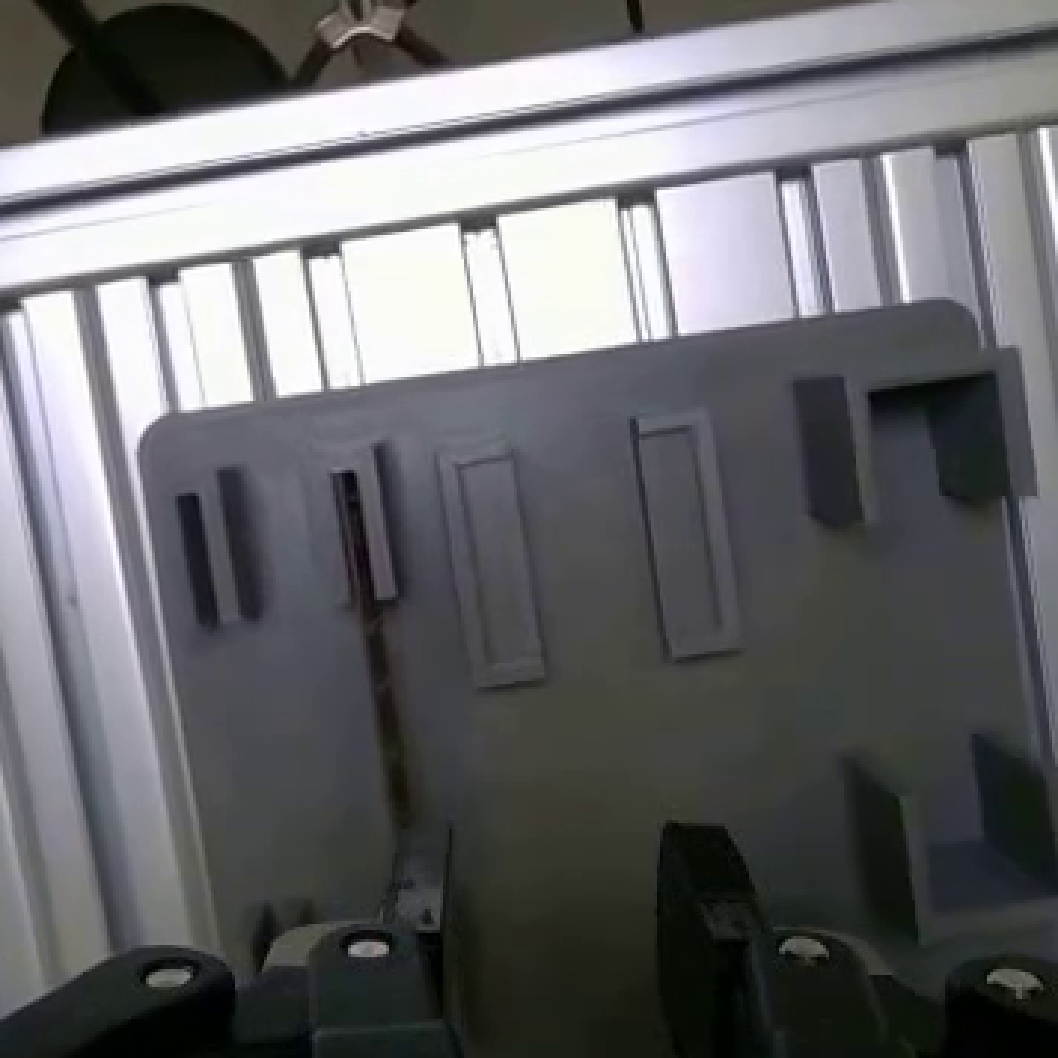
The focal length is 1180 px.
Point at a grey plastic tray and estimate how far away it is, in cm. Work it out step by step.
Location: (690, 578)
Edges: (201, 826), (1030, 701)
Size in pixels = √((1030 - 201)² + (826 - 701)²) = 838 px
Actual size ≈ 20.7 cm
Distance from the camera = focal length · actual size / size in pixels = 1180 · 20.7 / 838 = 29.1 cm
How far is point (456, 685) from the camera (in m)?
0.288
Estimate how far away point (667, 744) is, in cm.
28.9
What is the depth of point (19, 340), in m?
0.293
